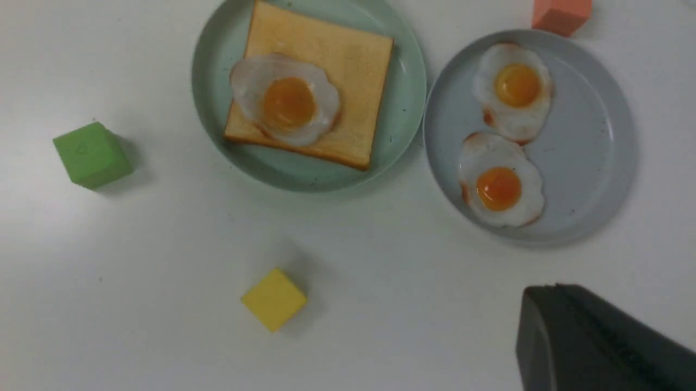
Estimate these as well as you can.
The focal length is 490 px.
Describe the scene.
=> A pale green plate holds a slice of bread topped with a fried egg, and a gray plate beside it holds two more fried eggs. Green, yellow and reddish-orange blocks sit around them on a white surface. A dark shape, probably part of the gripper, shows at the lower right.
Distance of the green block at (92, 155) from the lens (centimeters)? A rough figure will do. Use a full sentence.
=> The distance between the lens and the green block at (92, 155) is 35 cm.
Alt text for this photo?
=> Two plates of fried eggs, one with a slice of bread, on a white table with colored blocks.
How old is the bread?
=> The photo can't show its age.
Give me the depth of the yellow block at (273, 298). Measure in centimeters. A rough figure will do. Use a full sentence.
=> The z-distance from the camera to the yellow block at (273, 298) is 36 cm.
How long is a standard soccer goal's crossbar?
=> About 7.32 meters (8 yards).
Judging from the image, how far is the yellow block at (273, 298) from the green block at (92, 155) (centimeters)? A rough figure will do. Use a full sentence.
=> The straight-line distance between the yellow block at (273, 298) and the green block at (92, 155) is 16 cm.
